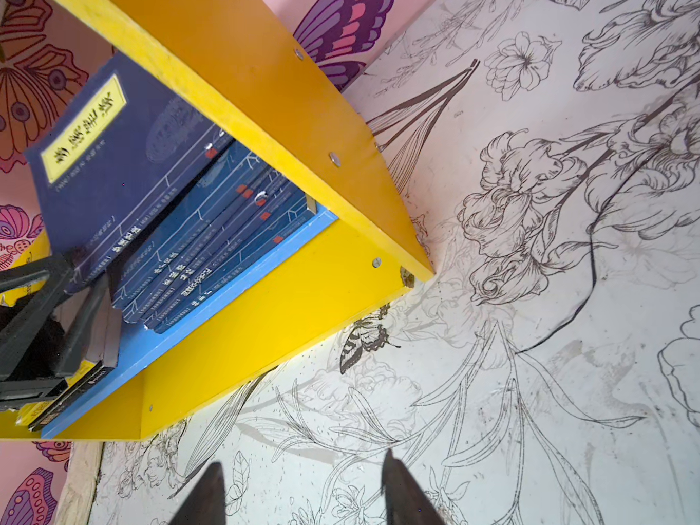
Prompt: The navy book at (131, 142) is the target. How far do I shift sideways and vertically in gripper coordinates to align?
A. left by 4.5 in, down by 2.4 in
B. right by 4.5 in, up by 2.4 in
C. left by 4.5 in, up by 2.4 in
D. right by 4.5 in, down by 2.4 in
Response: C

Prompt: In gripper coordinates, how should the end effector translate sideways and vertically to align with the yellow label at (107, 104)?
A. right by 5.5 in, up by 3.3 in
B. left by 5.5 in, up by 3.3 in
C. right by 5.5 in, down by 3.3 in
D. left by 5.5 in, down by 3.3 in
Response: B

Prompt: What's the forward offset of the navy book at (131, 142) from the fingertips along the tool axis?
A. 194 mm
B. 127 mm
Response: A

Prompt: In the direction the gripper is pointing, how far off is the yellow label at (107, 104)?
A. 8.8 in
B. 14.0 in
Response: A

